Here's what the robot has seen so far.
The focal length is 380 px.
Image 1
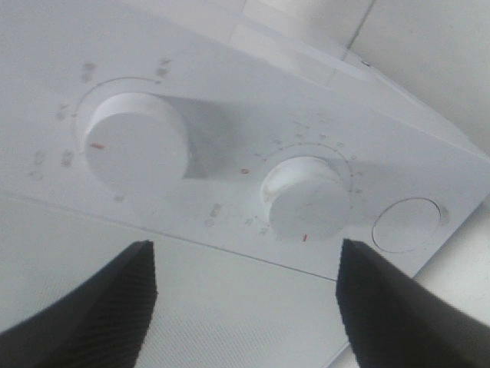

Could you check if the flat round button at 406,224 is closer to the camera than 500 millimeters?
yes

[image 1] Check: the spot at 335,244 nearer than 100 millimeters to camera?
no

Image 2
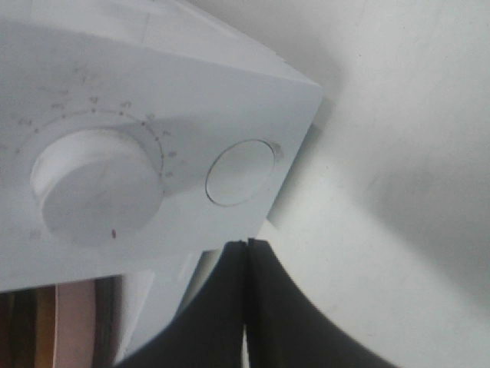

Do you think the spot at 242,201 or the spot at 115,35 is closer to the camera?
the spot at 115,35

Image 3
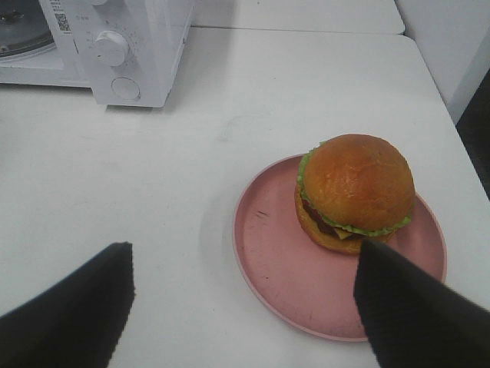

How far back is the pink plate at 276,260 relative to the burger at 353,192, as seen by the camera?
67 millimeters

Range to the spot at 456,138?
504 millimeters

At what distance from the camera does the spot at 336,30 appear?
661 millimeters

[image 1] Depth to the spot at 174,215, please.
173 millimeters

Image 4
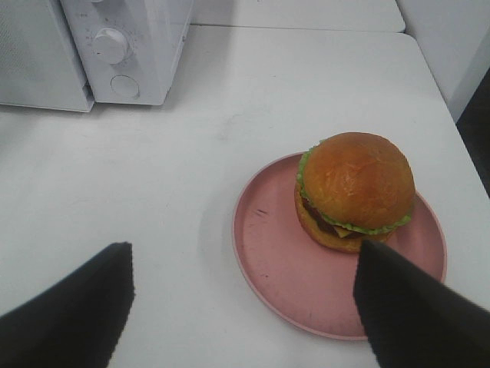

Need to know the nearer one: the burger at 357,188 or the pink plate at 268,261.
the burger

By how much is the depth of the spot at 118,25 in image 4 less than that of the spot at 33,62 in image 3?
91 millimeters

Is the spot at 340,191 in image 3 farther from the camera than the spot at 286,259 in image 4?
no

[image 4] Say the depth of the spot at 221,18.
666 millimeters

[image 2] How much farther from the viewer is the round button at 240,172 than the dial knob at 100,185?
50 millimeters

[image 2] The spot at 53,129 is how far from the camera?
110 millimeters

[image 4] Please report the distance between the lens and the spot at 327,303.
354 millimeters

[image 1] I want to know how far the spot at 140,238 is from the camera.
179 millimeters

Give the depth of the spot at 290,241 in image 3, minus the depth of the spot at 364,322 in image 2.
229 millimeters

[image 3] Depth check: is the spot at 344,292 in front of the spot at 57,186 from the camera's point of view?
yes

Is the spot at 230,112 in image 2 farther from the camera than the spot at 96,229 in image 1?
no

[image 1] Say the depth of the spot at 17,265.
180 millimeters

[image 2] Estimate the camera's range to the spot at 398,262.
155 millimeters

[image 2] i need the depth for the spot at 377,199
162 millimeters

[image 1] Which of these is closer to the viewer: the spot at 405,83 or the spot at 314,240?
the spot at 314,240

